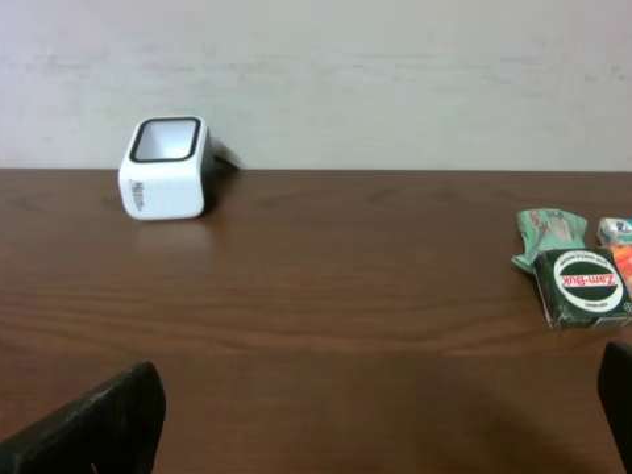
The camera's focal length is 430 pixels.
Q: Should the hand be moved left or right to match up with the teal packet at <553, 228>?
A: right
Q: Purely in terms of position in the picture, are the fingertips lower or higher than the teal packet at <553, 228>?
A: lower
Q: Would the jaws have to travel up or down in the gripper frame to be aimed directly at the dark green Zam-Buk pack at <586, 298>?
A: down
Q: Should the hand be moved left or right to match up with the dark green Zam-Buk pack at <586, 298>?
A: right
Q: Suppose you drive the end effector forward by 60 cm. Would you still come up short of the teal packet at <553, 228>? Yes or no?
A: no
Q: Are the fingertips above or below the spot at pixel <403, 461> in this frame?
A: above
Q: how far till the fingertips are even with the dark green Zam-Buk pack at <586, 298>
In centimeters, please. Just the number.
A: 21.4
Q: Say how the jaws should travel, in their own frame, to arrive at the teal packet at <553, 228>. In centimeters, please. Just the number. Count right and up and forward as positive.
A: (17.7, -9.6, 31.2)
